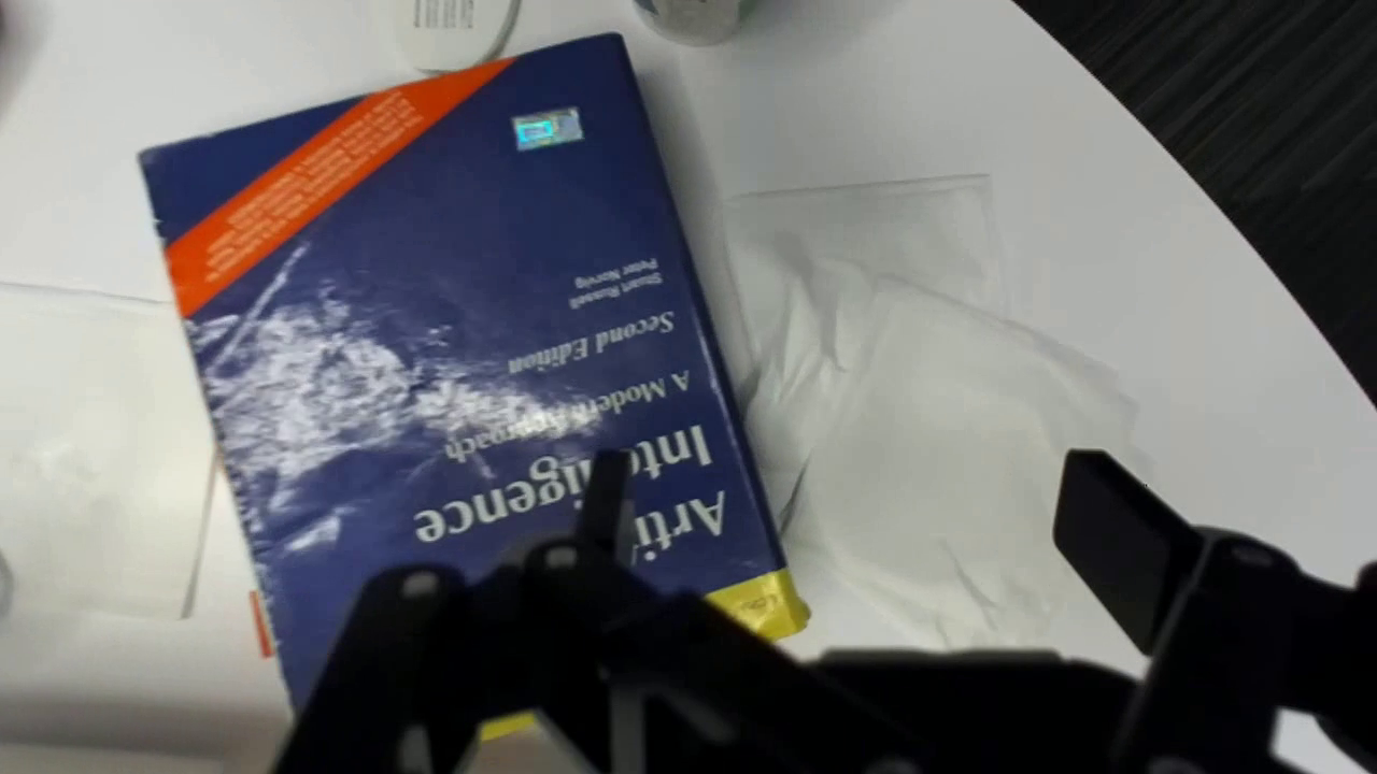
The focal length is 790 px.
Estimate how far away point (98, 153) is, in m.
0.321
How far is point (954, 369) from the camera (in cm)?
35.3
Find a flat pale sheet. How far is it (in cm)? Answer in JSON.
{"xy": [96, 452], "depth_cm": 31.7}
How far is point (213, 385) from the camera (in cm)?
28.2
